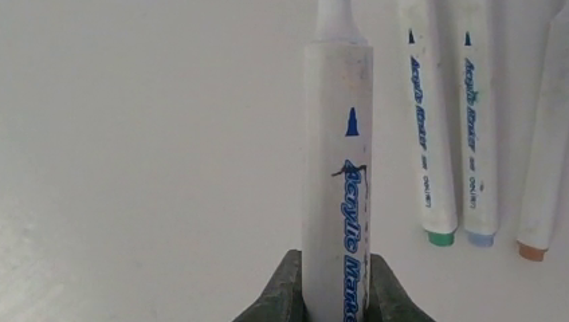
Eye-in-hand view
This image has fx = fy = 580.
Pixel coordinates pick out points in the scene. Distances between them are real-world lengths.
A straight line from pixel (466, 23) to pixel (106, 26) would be 12.0 centimetres long.
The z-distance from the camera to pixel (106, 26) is 19.5 centimetres.
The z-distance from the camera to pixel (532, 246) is 21.9 centimetres.
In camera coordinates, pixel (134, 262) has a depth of 21.6 centimetres.
